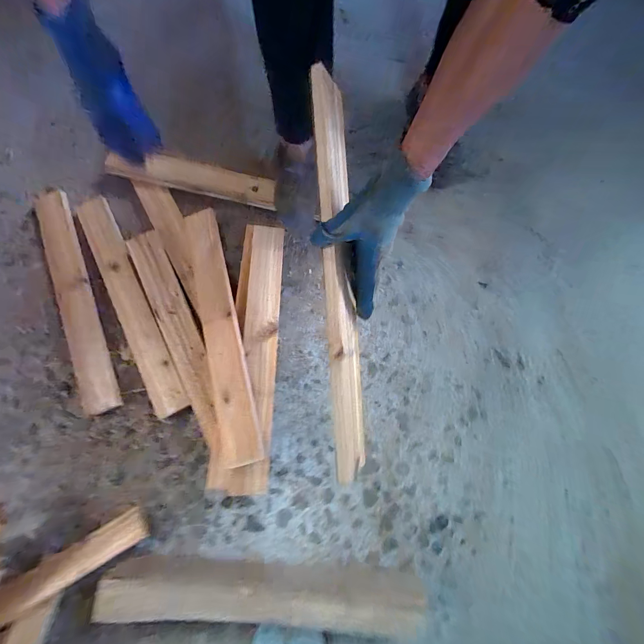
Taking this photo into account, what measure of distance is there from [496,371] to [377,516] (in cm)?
34.1

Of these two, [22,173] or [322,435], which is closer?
[322,435]

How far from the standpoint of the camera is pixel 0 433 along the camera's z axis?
0.607 metres

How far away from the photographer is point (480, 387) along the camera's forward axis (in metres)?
0.584

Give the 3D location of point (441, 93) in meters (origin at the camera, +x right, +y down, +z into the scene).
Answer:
(0.104, -0.199, 0.273)

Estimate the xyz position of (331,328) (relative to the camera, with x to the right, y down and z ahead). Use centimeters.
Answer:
(1.1, 0.8, 37.6)

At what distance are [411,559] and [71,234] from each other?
3.008 feet

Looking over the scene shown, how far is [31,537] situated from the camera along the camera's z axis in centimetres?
56.0

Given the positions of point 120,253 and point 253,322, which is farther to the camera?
point 120,253

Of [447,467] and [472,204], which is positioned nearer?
[447,467]

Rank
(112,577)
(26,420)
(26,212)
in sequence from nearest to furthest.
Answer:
(112,577), (26,420), (26,212)

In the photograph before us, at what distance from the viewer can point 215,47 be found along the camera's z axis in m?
0.755

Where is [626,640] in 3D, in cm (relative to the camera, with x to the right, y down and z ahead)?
(54.0, 56.5, 55.6)

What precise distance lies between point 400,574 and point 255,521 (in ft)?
0.848

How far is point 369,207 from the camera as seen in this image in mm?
329

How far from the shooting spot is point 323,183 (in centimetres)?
36.8

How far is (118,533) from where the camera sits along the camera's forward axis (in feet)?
1.721

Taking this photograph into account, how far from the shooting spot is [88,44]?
1.099 ft

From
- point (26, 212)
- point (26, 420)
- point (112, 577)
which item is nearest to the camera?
point (112, 577)

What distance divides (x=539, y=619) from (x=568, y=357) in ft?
1.411

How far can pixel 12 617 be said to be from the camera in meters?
0.506

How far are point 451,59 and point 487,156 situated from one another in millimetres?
500

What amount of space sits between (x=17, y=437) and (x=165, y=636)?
0.450 metres
